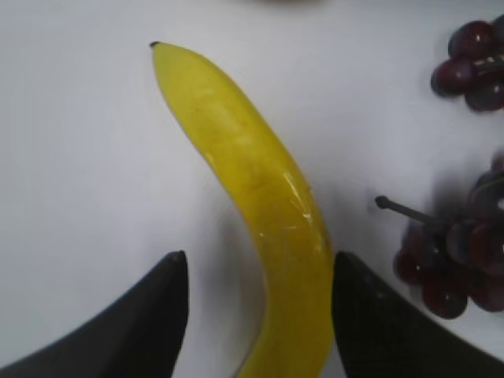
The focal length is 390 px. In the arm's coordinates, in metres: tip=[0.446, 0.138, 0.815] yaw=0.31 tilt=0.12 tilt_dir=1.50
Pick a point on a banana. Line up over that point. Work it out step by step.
Banana: pixel (252, 181)
Spot straight below the gripper: (258, 258)
Offset right in the image ≈ -0.002 m
Offset up in the image ≈ 0.027 m
Image right, in the arm's axes = (cos(yaw), sin(yaw)) = (cos(0.31), sin(0.31)) = (0.952, 0.305)
Image up, in the arm's axes = (-sin(yaw), cos(yaw)) = (-0.305, 0.952)
Move = offset right · image right + offset up · image up = -0.002 · (0.952, 0.305) + 0.027 · (-0.305, 0.952) = (-0.010, 0.025) m
New position = tip + move = (0.446, 0.138) + (-0.010, 0.025) = (0.436, 0.163) m
Length of the move = √((-0.010)² + 0.025²) = 0.027 m
Lined up to begin with (within 0.02 m)? 0.027 ≥ 0.02, so no
